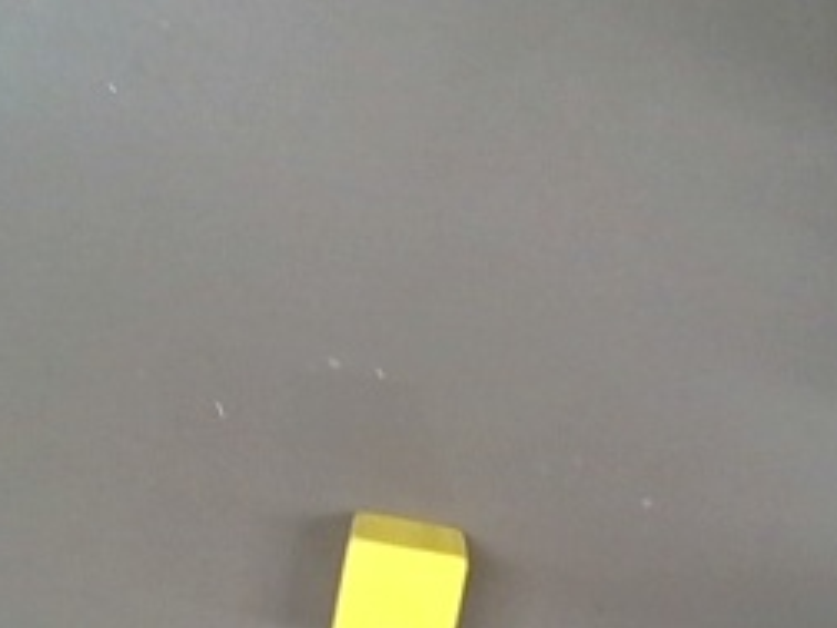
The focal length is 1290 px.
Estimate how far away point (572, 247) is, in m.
0.552
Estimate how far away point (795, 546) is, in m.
0.574
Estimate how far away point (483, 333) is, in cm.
55.9
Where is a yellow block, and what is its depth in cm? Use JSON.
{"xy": [403, 569], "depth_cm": 52.8}
